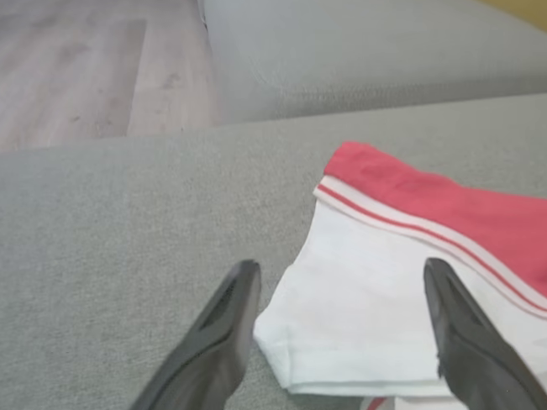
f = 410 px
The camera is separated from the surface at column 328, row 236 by 21.9 cm.
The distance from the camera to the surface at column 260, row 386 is 16.4 cm.
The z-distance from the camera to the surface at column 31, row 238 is 26.0 cm.
